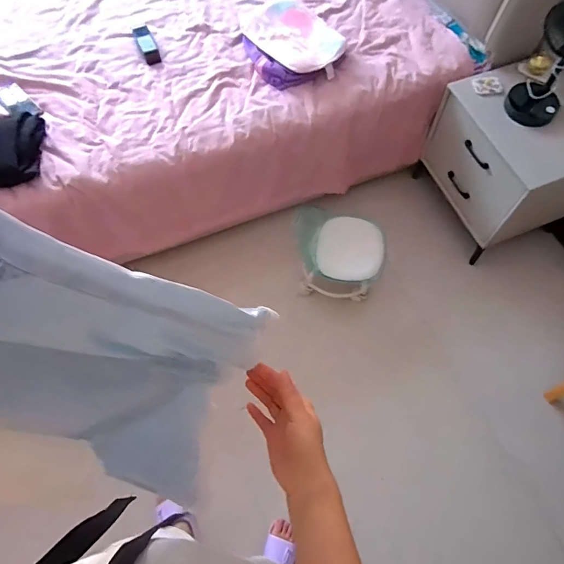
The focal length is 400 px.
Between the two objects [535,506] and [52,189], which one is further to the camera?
[535,506]

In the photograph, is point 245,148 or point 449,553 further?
point 449,553

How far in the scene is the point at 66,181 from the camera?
46.04 inches

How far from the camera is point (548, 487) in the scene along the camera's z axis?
1.50 metres

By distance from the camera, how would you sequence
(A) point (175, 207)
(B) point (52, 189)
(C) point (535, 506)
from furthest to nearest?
(C) point (535, 506), (A) point (175, 207), (B) point (52, 189)

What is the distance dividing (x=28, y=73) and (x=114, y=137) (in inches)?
15.39

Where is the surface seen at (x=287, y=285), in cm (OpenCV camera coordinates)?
(2.4, 1.5, 147.7)

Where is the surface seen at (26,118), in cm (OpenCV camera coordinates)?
(-72.2, -45.9, 121.2)

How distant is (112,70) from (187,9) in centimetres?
36.7

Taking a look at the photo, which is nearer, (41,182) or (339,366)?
(41,182)

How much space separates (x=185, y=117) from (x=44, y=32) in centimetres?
62.9

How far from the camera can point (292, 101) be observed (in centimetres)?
128.9

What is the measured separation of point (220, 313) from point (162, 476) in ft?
0.70

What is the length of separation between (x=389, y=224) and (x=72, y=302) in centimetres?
143.8

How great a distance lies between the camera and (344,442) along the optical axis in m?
1.36

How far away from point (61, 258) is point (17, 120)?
1242 mm

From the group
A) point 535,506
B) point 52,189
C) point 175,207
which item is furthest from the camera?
point 535,506

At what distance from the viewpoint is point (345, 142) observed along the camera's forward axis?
1330mm

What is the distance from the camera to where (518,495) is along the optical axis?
1.53 m

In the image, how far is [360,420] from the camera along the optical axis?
136.5 cm

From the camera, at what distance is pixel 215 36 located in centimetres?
143.1

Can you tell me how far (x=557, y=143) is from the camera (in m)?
1.18

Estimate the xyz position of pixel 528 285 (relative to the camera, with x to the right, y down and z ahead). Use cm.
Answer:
(92.2, 1.6, 144.1)
